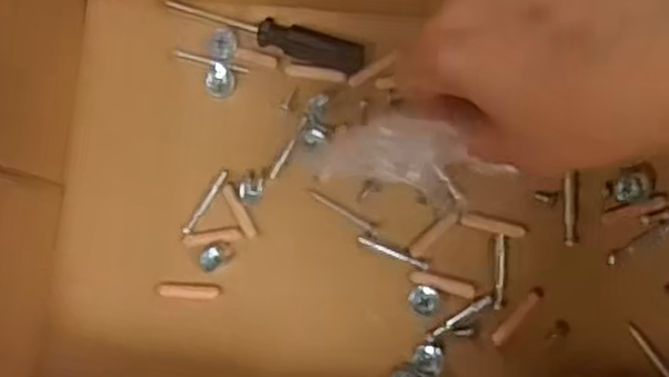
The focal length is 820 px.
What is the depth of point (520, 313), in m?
0.370
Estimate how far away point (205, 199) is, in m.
0.389
